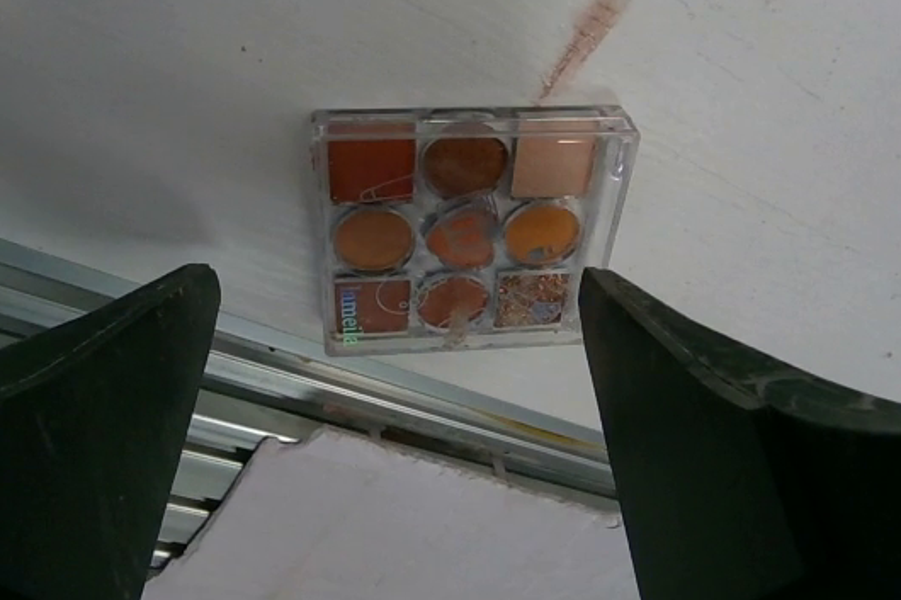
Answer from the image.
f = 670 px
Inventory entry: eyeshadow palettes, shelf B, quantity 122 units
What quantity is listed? The listed quantity is 122 units.
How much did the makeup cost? I can't tell its price from the photo.
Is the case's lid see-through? Yes, the lid is see-through.
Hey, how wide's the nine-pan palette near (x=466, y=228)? approximately 7.4 cm
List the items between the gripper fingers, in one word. Palette
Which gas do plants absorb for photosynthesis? Carbon dioxide
